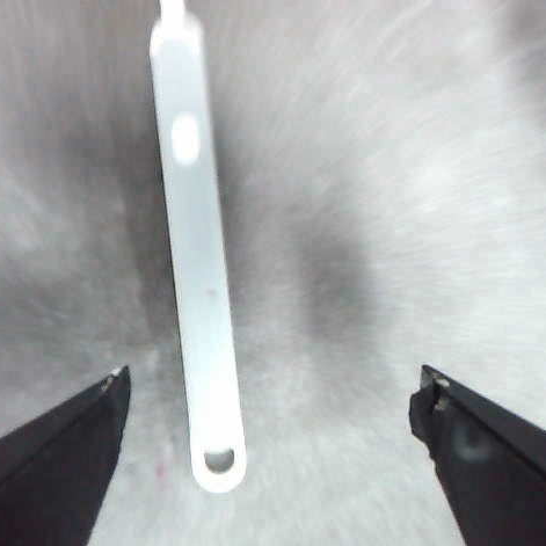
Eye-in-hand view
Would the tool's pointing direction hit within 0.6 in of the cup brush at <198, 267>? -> No.
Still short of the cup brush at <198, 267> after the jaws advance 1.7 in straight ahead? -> Yes.
